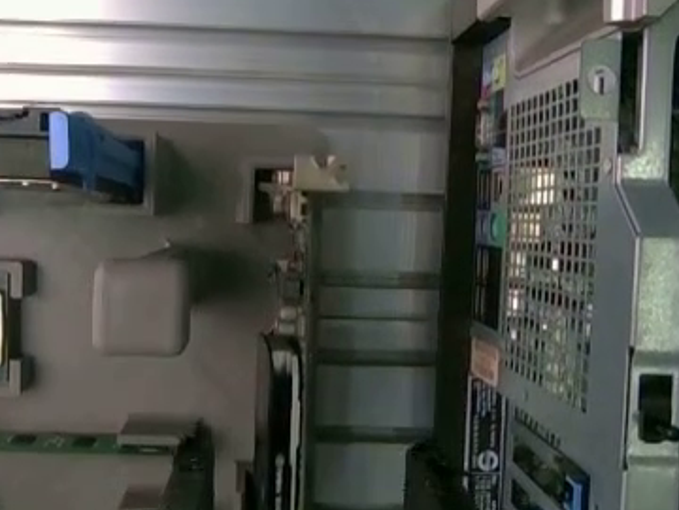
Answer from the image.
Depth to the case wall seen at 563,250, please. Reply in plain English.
The depth is 271 millimetres.
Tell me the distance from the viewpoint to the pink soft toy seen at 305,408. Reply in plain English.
I don't see any pink soft toy in this image.
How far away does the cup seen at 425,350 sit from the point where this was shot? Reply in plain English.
I can't see the cup here.
